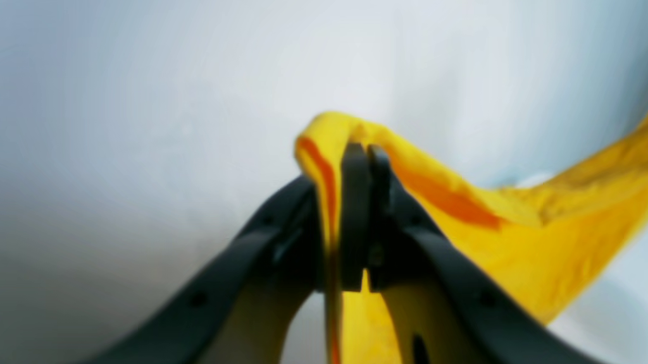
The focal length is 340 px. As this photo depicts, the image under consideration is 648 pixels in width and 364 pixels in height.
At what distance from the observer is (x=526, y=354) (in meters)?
0.052

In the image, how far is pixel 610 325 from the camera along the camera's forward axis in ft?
1.819

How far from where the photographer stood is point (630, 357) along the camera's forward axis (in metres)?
0.508

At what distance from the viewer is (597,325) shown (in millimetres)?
558

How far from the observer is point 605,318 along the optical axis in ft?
1.855

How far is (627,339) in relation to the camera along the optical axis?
53.1cm

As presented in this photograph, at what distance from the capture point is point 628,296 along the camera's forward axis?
23.26 inches

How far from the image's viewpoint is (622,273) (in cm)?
63.0
